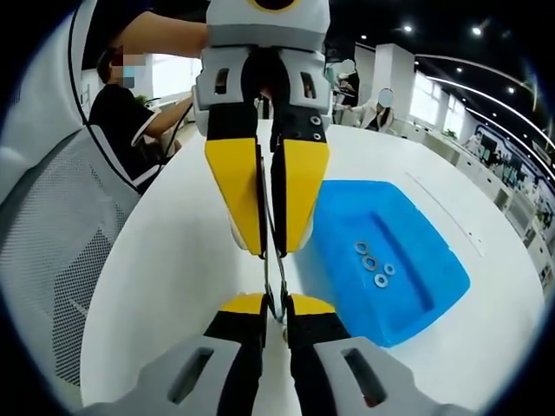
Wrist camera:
Prompt: Does the gap between the lens and the spot at (273, 278) exceed 70 millimeters?
Response: yes

Prompt: How far is the spot at (162, 81) from where the picture was taken?
Response: 2839 millimeters

Prompt: Do you think the spot at (375, 95) or the spot at (138, 313) is closer to the camera?
Response: the spot at (138, 313)

Prompt: Quick one: the spot at (291, 96) or the spot at (384, 244), which is farther out from the camera?
Response: the spot at (384, 244)

Prompt: Along the viewing direction, how far away is the spot at (336, 194)?
Response: 202 millimeters

Prompt: Let me check the distance from the spot at (384, 244) to the spot at (273, 278).
Response: 137 millimeters

